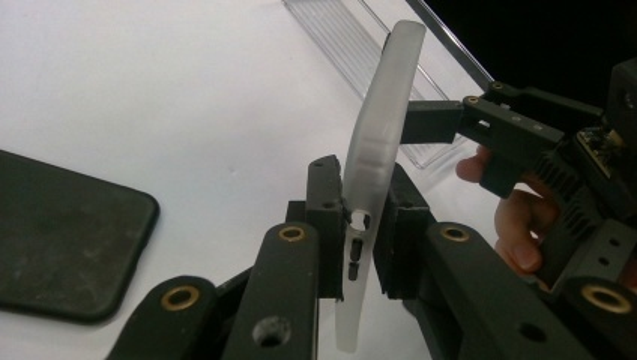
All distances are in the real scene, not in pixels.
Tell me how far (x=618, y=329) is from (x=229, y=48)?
32.0 centimetres

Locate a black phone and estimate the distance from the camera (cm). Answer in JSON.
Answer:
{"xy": [65, 242], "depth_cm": 17.4}

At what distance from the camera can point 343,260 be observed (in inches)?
3.33

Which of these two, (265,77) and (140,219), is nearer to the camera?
(140,219)

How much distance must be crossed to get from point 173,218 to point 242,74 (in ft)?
0.491

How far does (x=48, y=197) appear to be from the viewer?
180 millimetres

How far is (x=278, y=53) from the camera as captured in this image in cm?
32.8

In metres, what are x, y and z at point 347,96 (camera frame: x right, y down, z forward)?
(0.031, -0.088, 0.342)

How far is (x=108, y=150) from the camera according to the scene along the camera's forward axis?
216 millimetres

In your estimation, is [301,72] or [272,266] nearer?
[272,266]

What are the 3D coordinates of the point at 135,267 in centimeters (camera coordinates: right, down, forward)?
(-10.7, 5.1, 18.9)

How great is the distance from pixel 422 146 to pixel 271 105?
0.556ft

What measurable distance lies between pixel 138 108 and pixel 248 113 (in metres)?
0.083

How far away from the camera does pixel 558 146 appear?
0.150 meters

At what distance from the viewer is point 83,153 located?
8.19 inches

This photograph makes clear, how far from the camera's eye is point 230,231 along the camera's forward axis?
0.225m

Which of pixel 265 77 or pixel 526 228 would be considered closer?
pixel 526 228

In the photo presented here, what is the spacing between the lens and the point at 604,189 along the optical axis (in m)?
0.130
